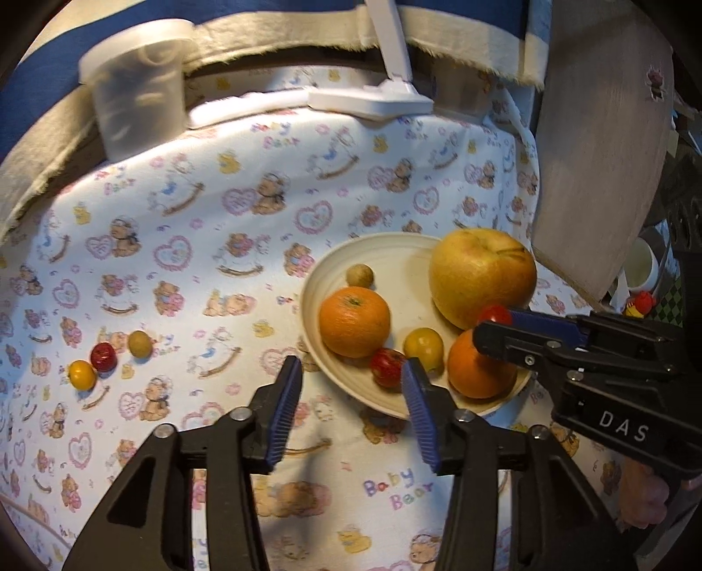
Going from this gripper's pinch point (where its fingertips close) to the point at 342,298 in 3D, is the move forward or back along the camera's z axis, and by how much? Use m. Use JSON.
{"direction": "forward", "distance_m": 0.047}

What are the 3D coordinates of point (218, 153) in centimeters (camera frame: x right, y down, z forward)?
(-9.6, -10.3, 16.2)

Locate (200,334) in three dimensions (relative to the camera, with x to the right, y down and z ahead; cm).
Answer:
(-12.5, 3.5, 20.1)

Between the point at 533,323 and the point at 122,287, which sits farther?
the point at 122,287

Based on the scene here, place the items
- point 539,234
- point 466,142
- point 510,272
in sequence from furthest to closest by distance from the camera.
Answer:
point 539,234 → point 466,142 → point 510,272

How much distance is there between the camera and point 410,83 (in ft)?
0.757

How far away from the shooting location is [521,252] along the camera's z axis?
0.167 meters

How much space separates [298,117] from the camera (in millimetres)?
180

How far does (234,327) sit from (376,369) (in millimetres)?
124

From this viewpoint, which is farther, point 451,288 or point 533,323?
point 451,288

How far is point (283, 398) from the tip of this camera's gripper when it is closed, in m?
0.049

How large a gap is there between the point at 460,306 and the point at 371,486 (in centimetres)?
13.2

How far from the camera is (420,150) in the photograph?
23.8cm

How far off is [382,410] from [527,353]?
0.081 m

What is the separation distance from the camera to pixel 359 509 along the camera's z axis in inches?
4.57

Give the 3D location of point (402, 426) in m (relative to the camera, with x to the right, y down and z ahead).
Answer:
(0.034, 0.086, 0.156)

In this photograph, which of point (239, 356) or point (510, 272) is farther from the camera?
point (239, 356)

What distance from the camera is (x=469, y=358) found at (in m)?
0.151

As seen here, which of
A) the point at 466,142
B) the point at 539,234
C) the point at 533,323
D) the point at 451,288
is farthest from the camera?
the point at 539,234

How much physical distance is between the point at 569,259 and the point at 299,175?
37.7 cm

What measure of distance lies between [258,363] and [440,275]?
148mm

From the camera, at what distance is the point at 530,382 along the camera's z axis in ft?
0.574

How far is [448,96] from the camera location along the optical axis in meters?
0.246

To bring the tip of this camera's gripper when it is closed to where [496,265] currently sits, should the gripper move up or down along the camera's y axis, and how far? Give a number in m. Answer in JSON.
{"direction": "up", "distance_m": 0.053}

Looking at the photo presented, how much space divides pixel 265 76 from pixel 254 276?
0.227 m

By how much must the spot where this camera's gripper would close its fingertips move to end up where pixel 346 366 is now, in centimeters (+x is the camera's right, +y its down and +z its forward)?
(-0.2, 1.6, 5.0)

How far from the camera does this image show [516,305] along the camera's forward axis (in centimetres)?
16.0
